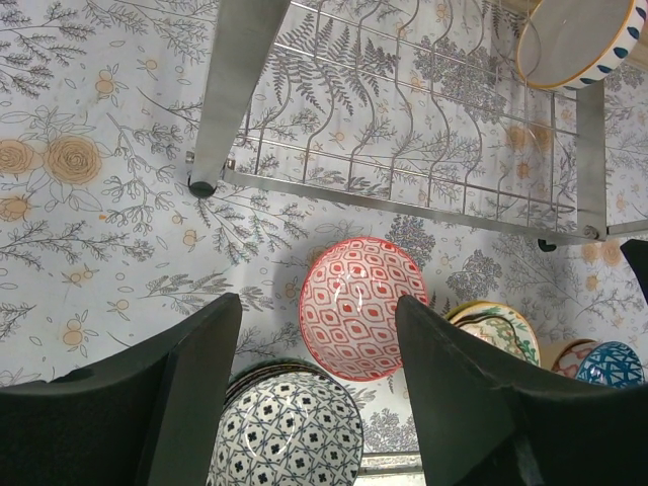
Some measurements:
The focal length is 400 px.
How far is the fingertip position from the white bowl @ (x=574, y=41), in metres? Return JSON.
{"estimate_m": 0.392}
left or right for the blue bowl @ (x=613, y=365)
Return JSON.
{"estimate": "right"}
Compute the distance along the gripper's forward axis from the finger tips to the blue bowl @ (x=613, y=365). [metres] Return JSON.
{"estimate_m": 0.070}
